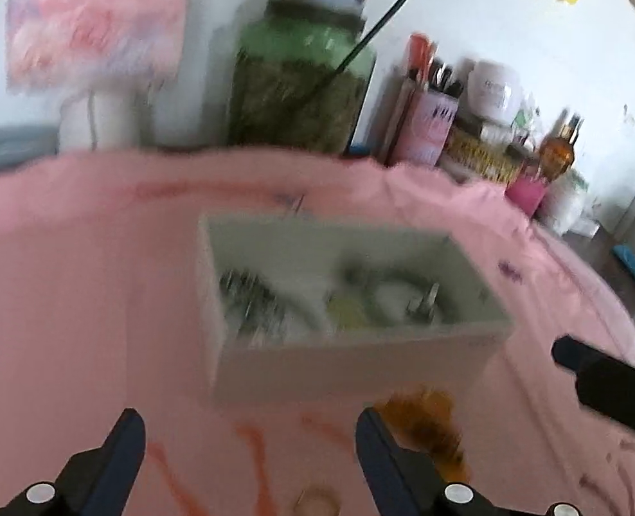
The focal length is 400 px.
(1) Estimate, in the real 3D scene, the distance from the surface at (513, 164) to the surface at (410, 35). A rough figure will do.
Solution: Best guess: 7 in.
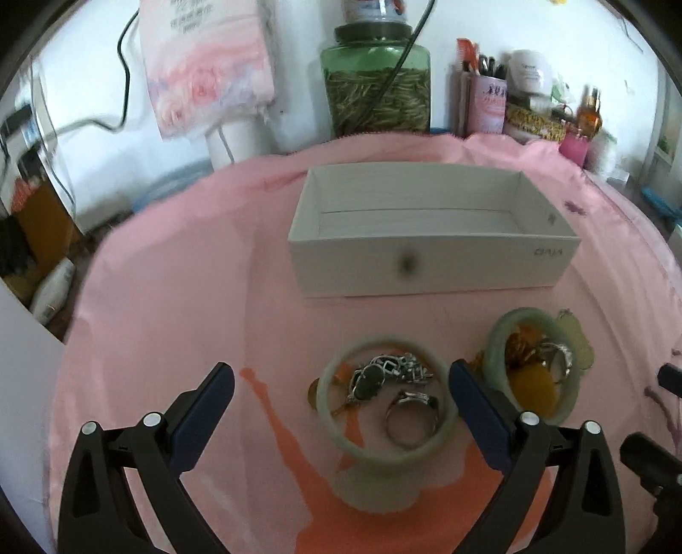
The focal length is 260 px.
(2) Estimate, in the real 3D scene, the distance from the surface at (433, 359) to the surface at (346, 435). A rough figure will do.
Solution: Best guess: 2 in.
